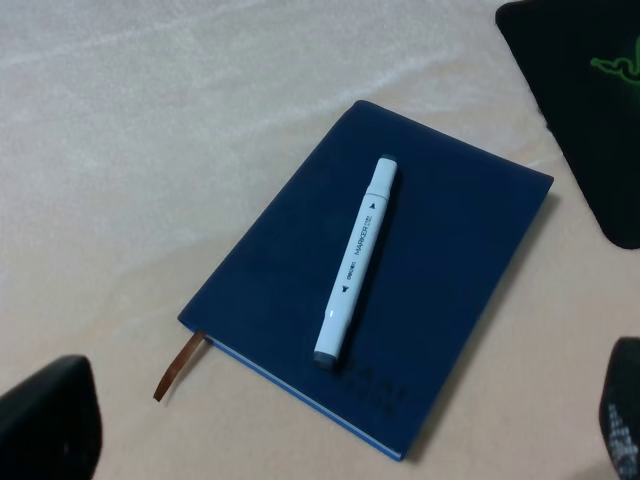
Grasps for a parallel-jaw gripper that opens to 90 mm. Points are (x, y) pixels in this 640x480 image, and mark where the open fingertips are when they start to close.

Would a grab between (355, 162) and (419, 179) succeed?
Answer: No

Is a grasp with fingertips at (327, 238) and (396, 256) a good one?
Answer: Yes

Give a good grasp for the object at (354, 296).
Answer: [[331, 245], [389, 260]]

